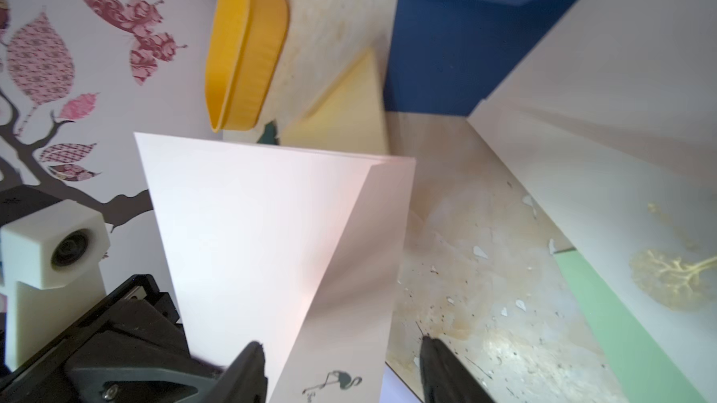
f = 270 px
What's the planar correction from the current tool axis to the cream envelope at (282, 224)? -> left: 2.5 cm, up: 3.2 cm
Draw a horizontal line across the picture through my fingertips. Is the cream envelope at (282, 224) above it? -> yes
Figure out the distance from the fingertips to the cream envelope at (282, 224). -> approximately 5.1 cm
